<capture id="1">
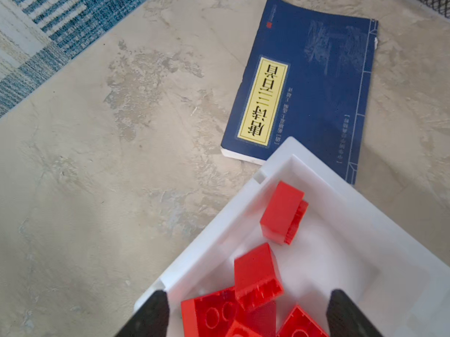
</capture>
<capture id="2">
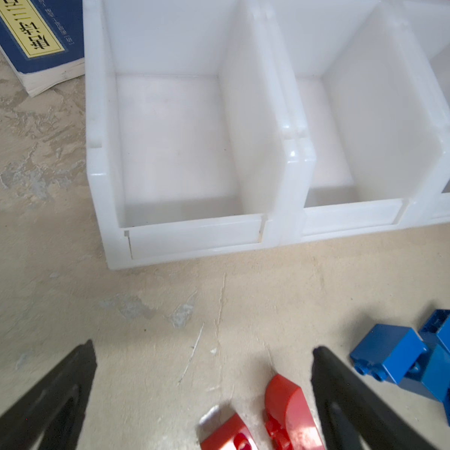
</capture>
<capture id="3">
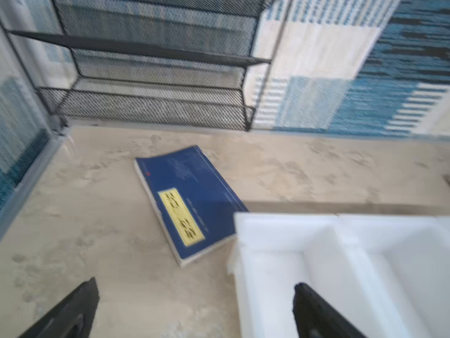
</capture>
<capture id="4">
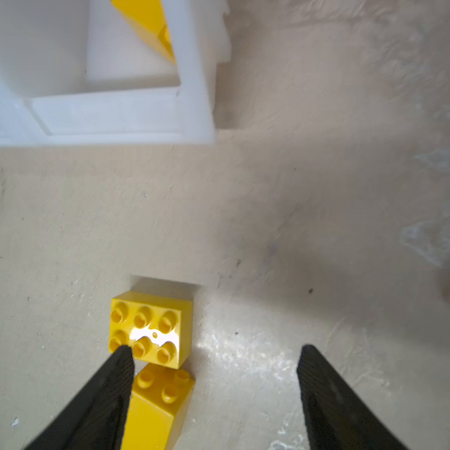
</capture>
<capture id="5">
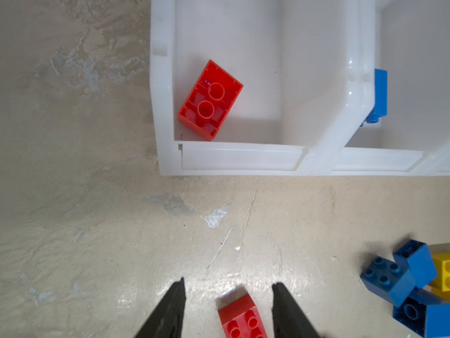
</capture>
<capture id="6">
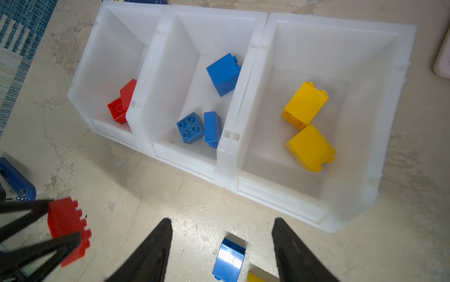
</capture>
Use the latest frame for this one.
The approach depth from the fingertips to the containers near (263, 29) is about 128 mm.
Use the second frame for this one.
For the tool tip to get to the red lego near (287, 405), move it 53 mm right, 81 mm down and 30 mm forward.
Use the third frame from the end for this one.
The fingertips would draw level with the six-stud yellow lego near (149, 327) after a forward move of 50 mm.
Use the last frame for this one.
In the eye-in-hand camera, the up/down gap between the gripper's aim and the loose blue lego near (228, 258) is 130 mm down.
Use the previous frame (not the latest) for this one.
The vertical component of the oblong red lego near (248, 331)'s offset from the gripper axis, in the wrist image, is 96 mm down.
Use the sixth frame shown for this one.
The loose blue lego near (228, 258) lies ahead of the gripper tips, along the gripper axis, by 54 mm.
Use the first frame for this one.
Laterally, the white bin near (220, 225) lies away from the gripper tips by 17 mm left.
